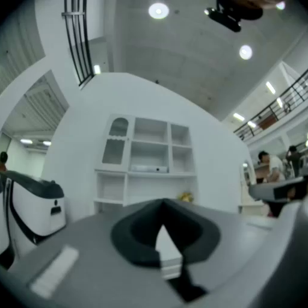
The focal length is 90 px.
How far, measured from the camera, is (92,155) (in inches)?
38.24

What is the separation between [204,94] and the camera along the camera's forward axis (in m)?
4.414

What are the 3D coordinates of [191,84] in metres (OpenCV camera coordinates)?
(1.972, -3.869, 4.040)

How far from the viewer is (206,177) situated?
113.9 cm

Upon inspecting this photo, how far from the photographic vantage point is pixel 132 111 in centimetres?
133.1

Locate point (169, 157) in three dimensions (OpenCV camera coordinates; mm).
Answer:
(152, 33, 888)

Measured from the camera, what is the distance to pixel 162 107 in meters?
1.494

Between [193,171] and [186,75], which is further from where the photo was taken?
[186,75]

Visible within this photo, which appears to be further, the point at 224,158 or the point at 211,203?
the point at 224,158

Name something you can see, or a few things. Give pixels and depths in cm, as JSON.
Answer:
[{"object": "cabinet door", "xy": [116, 142], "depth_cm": 83.5}]

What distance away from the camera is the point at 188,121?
1490mm

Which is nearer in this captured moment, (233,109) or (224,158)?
(224,158)

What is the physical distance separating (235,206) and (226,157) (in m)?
0.899

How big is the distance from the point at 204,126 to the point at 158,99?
1.027m

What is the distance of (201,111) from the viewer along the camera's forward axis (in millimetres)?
1731

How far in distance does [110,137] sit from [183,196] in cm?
98.3

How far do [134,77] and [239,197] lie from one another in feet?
11.112

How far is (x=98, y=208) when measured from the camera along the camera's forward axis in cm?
69.7
